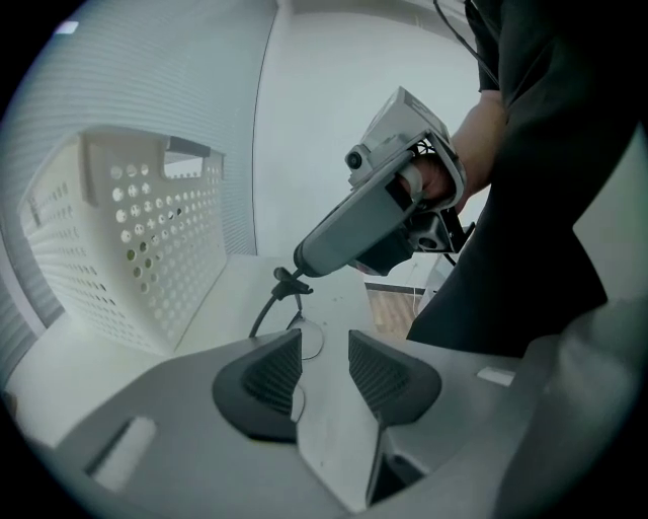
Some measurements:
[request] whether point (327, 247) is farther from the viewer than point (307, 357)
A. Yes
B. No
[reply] B. No
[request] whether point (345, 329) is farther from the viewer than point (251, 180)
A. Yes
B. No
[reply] B. No
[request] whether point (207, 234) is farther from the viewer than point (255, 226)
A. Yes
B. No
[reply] B. No
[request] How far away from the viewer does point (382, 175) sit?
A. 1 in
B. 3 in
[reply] B. 3 in
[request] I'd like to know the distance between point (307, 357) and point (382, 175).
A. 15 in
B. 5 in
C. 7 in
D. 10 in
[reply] C. 7 in
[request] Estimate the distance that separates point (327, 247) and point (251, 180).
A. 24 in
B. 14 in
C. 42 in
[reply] C. 42 in
